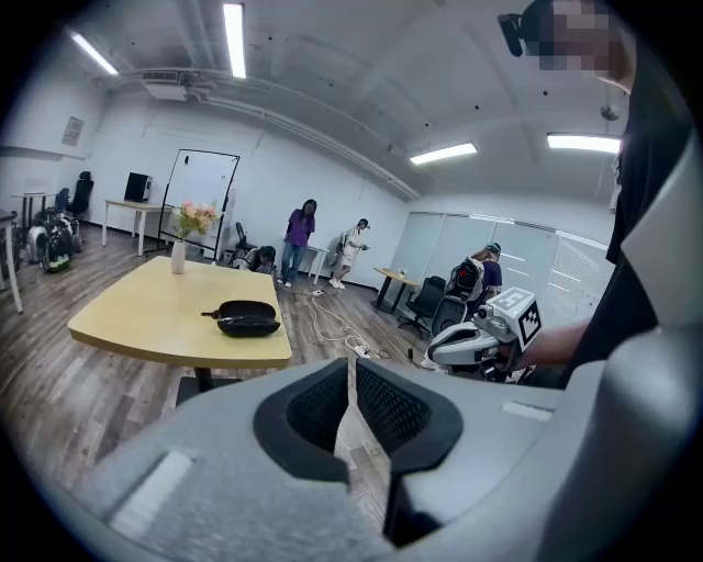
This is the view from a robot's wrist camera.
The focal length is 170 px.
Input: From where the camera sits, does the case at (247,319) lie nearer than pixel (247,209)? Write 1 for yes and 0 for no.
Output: 1
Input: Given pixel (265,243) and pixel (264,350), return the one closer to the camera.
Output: pixel (264,350)
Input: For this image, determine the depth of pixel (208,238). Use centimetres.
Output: 246
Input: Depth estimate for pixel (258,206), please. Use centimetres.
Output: 302
